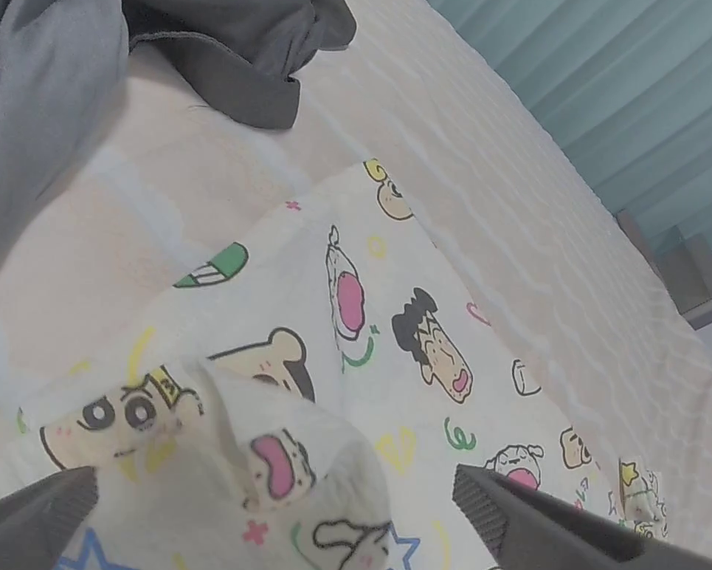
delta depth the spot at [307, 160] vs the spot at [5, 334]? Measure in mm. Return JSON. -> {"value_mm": 127}
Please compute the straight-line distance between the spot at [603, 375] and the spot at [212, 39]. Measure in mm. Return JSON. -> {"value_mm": 451}
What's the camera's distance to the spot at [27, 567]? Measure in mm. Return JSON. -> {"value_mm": 45}
